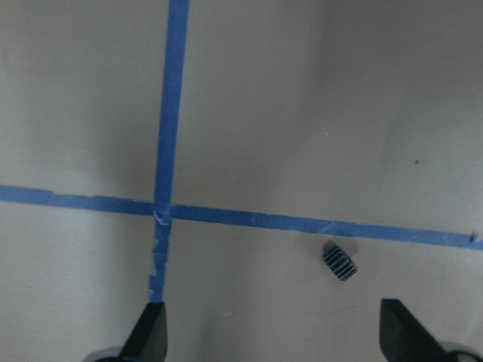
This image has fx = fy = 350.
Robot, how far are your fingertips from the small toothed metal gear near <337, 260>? 8.5 centimeters.
